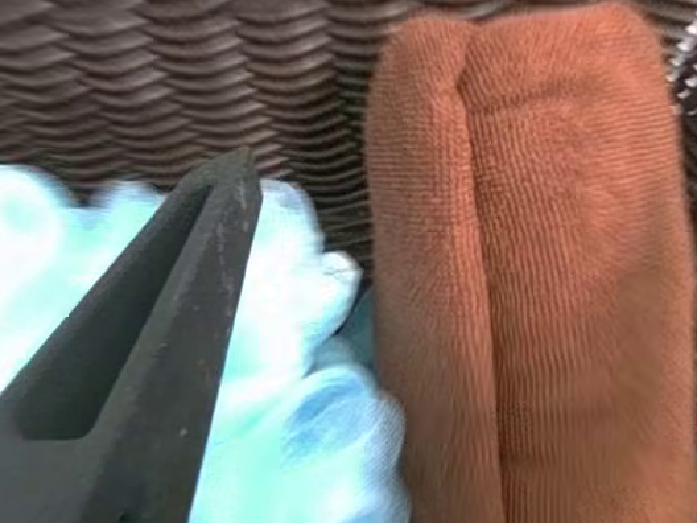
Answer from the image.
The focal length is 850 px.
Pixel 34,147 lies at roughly 0.248m from the camera.
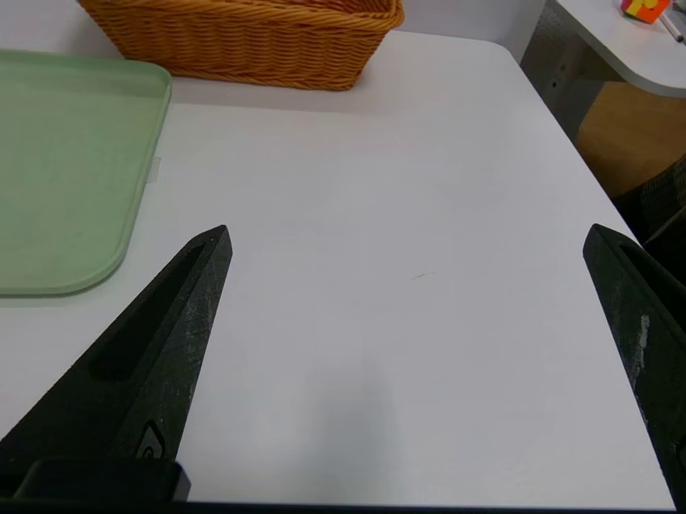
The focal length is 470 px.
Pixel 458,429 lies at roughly 0.254m from the camera.
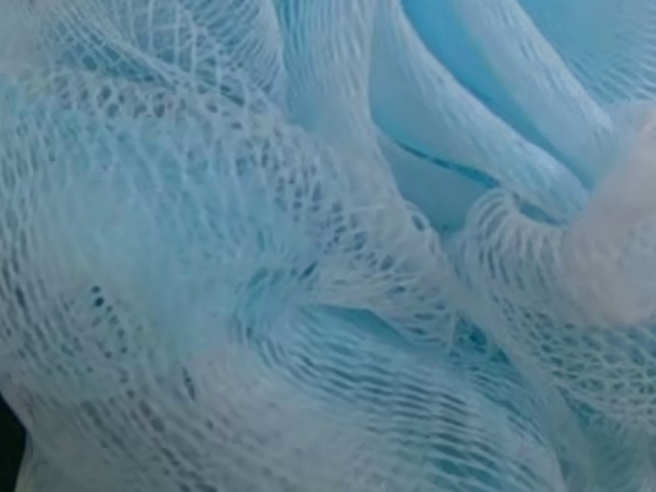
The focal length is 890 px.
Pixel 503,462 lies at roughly 0.077m from the camera.
